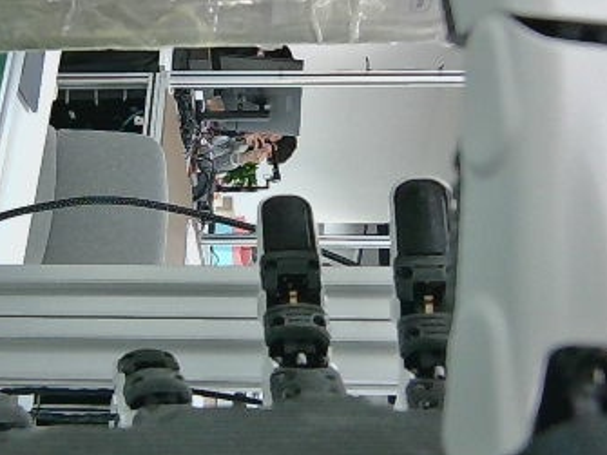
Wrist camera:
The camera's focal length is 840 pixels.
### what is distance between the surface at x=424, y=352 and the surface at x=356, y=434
120 mm.

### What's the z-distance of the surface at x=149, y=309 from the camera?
432 mm.

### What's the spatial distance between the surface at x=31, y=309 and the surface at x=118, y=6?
258 mm.

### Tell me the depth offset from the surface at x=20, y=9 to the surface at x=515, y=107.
-125 mm.

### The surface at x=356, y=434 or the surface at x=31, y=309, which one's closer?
The surface at x=356, y=434.

